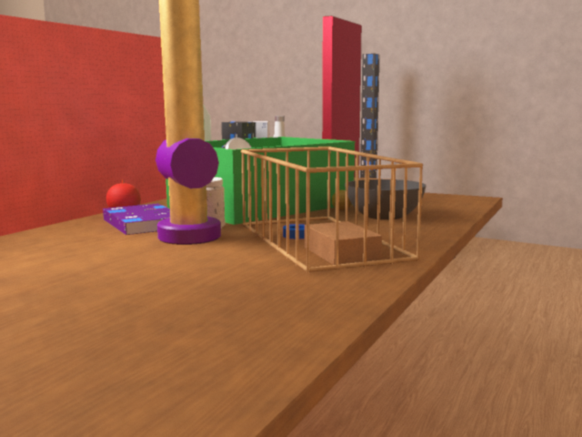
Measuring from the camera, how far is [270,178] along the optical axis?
1.122 meters

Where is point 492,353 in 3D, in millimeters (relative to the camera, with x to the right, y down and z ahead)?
(737, 494, 2169)

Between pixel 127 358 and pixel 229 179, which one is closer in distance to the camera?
pixel 127 358

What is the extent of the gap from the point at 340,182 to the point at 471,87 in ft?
8.696

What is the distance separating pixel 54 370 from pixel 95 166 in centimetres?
125.6

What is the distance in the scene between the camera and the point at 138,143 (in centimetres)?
194.4

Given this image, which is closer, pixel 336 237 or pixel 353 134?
pixel 336 237

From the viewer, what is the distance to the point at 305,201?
148.6 cm

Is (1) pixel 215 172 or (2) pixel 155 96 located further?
(2) pixel 155 96

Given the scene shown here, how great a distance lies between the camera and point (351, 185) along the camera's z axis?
147.4 cm

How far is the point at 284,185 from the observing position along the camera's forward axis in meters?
1.432

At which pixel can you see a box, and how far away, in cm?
[346,242], 100.8 cm

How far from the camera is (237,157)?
132.8cm

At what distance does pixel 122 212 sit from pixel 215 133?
3.791 meters

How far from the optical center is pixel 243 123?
177.4 cm

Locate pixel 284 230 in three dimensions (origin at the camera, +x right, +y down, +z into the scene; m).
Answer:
(-0.014, 0.025, 1.217)

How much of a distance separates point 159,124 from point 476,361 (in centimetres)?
138.5

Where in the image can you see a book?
[136,218]

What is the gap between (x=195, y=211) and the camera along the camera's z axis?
46.39 inches
